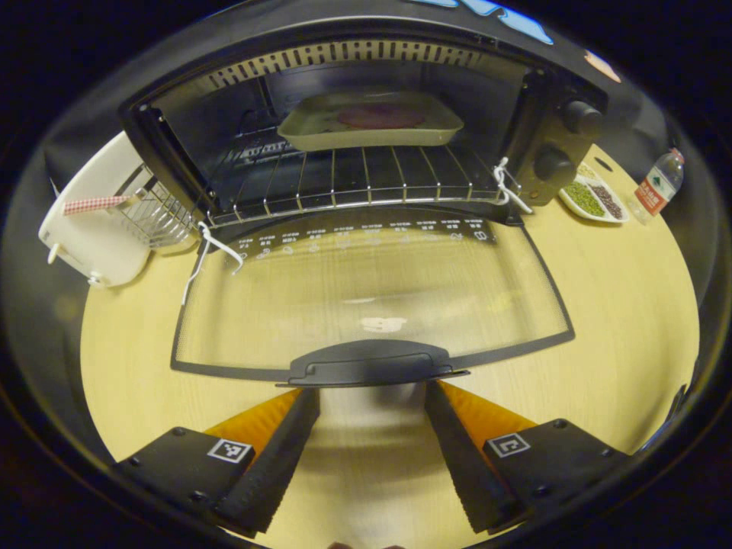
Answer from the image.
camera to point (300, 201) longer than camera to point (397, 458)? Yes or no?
yes

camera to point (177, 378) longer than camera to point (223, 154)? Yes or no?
no

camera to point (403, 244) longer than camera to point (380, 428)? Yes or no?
yes

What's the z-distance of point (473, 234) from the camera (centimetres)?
20.1

